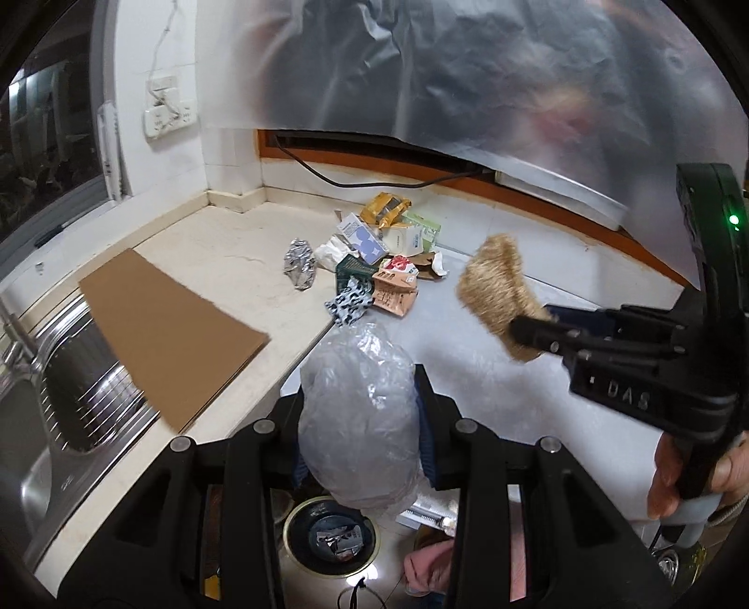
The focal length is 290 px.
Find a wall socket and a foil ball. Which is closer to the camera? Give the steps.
Wall socket: at (166, 113), depth ≈ 44.6 cm
Foil ball: at (300, 263), depth ≈ 39.8 cm
Compare the depths: 39.8 < 44.6
Closer: foil ball
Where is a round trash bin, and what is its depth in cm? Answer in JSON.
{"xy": [330, 539], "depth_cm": 56.1}
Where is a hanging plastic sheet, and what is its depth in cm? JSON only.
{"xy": [468, 70], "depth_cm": 30.0}
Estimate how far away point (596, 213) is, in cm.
32.8
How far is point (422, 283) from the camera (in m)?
0.444
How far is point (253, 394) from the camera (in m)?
0.275
